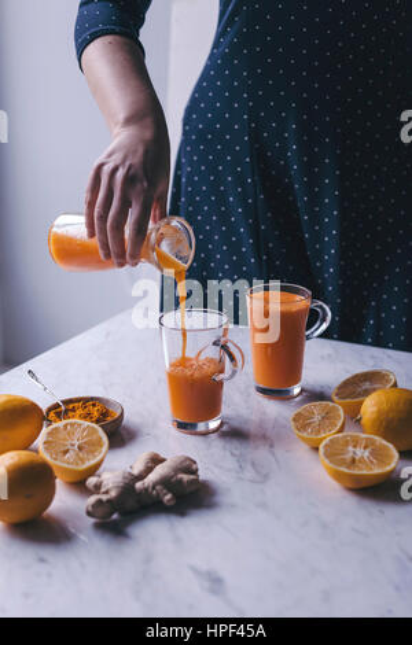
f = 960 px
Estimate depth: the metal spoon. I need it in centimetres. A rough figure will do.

98

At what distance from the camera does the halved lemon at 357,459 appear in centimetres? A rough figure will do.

86

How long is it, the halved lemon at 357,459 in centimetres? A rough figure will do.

7

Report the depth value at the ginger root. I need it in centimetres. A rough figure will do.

83

